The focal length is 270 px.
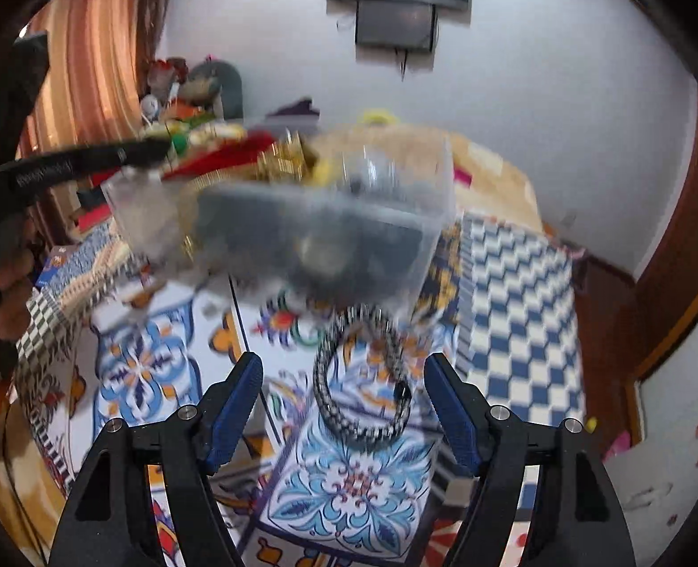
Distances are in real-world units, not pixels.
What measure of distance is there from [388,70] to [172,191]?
150.1cm

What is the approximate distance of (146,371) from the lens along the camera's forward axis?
124 mm

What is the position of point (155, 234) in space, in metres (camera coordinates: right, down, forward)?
(-0.148, -0.039, 0.171)

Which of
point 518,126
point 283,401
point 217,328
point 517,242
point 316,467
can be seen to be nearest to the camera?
point 316,467

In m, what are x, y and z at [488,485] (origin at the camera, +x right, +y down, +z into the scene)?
(0.033, 0.046, 0.044)

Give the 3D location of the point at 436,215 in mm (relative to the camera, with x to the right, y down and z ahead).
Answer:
(36, -28, 105)

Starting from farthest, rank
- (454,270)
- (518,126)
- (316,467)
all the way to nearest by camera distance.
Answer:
(518,126), (454,270), (316,467)

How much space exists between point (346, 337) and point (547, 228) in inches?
61.41

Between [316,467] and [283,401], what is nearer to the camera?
[316,467]

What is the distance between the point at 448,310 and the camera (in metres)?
0.17

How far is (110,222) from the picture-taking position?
0.25 meters

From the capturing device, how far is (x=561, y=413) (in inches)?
4.36

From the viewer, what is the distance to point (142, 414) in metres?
0.10

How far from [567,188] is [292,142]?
176.6 cm

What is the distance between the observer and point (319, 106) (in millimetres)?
1370

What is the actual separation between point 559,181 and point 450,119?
748 millimetres

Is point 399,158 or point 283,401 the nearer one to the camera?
point 283,401

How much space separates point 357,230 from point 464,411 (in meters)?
0.08

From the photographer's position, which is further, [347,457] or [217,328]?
[217,328]

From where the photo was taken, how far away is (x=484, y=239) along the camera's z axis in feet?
0.72

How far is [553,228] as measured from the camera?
1.22 m

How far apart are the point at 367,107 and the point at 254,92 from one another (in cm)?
74.2

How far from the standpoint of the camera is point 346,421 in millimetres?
115
